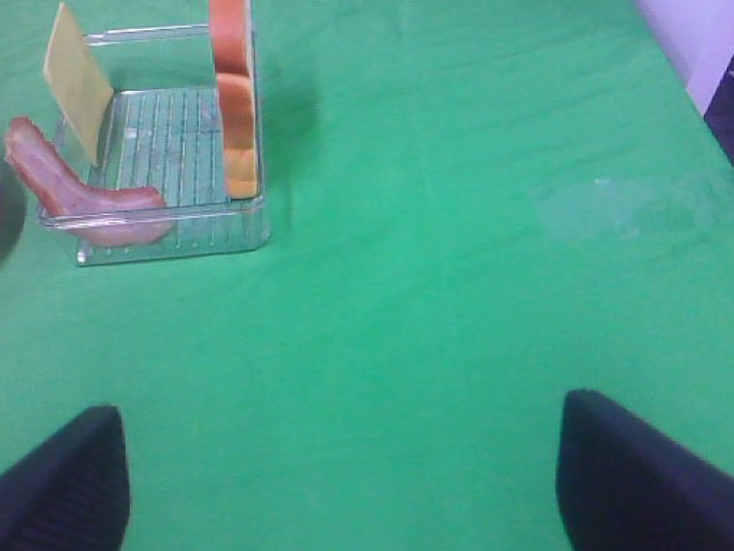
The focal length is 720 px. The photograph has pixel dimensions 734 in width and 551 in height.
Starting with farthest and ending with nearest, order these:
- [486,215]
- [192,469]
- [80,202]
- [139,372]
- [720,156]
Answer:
[720,156] > [486,215] > [80,202] > [139,372] > [192,469]

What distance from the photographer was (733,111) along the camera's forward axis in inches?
54.59

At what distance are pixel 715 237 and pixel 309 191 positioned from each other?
0.262 metres

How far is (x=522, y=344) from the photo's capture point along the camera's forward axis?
41.7 centimetres

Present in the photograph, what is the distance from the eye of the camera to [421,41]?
596mm

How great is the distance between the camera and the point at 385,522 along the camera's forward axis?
0.353m

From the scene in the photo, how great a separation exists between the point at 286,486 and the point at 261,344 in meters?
0.086

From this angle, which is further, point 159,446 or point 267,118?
point 267,118

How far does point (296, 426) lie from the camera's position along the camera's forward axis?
15.08 inches

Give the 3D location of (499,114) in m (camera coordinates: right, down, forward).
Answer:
(0.098, -0.120, 0.541)

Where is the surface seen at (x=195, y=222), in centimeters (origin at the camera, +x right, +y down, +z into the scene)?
(-10.7, -3.3, 44.2)

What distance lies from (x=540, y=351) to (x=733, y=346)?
0.107 meters

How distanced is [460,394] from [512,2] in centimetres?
39.0

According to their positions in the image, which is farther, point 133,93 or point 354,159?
point 133,93

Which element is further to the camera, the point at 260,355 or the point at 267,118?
the point at 267,118

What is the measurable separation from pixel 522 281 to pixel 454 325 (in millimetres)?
54

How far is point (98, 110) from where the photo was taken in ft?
1.716

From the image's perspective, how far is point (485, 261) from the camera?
0.454 m

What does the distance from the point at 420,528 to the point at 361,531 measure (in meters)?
0.028

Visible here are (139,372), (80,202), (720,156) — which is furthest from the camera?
(720,156)

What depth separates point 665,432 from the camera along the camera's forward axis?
1.265ft

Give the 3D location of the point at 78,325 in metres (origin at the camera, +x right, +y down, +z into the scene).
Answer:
(-0.170, 0.029, 0.419)

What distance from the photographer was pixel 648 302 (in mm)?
437
